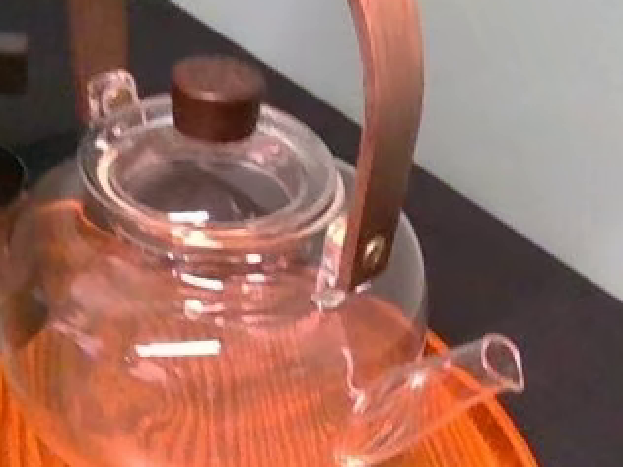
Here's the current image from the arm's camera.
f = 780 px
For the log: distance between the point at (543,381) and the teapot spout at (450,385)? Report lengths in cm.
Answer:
Around 13 centimetres.
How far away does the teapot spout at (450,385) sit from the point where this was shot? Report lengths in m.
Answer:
Around 0.21 metres.
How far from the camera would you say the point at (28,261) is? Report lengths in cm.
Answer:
Around 24 centimetres.
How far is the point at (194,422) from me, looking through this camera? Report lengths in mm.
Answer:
Around 219 millimetres.
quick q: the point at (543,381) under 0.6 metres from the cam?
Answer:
Yep.
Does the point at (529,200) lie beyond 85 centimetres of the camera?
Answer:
Nope.
